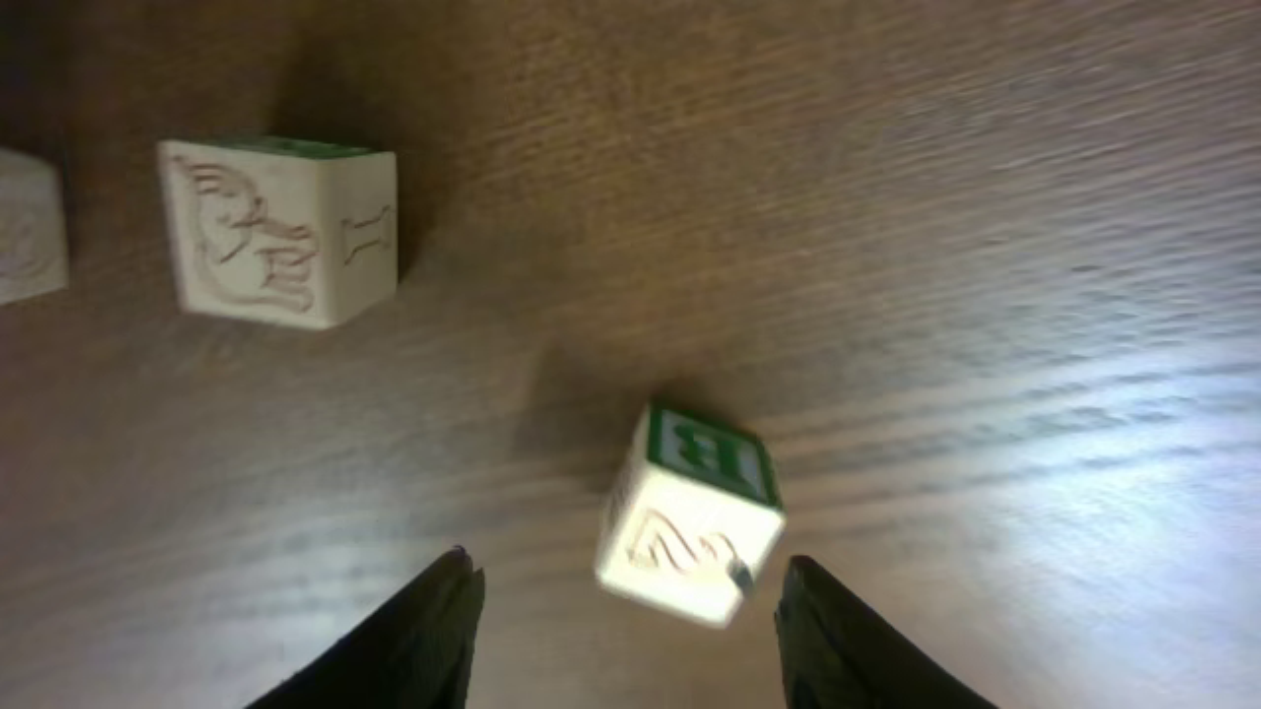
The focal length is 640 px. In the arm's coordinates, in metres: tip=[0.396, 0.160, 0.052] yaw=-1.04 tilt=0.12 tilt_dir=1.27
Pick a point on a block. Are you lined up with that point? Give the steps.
Block: pixel (282, 205)
Spot straight below the gripper: (638, 480)
Gap right in the image ≈ -0.061 m
Gap up in the image ≈ 0.052 m
Image right, in the arm's axes = (cos(yaw), sin(yaw)) = (cos(-1.04), sin(-1.04)) = (0.506, -0.862)
Image up, in the arm's axes = (-sin(yaw), cos(yaw)) = (0.862, 0.506)
Move = gap right * image right + gap up * image up = -0.061 * (0.506, -0.862) + 0.052 * (0.862, 0.506) = (0.014, 0.079) m
New position = tip + move = (0.396, 0.160) + (0.014, 0.079) = (0.410, 0.239) m
Distance to move = sqrt(0.014^2 + 0.079^2) = 0.080 m
Lined up (within 0.02 m)? 0.080 >= 0.02, so no
